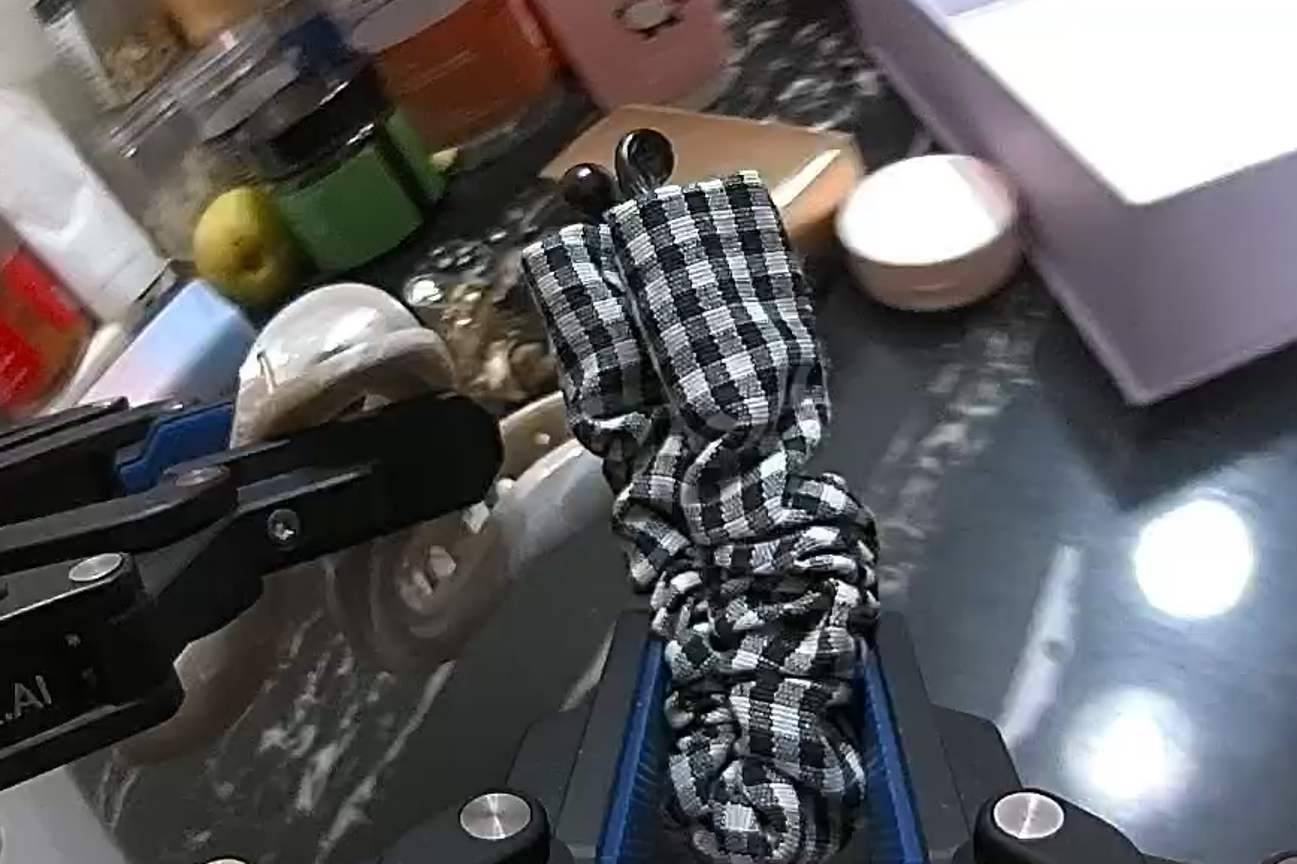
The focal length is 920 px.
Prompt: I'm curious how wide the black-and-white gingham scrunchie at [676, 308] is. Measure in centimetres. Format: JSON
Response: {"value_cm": 2.9}

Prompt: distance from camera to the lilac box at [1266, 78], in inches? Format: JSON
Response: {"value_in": 10.8}

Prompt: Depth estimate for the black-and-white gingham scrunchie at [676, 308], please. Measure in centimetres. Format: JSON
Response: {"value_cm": 11.2}

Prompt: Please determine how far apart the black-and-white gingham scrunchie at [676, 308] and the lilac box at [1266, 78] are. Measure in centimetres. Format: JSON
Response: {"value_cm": 26.7}

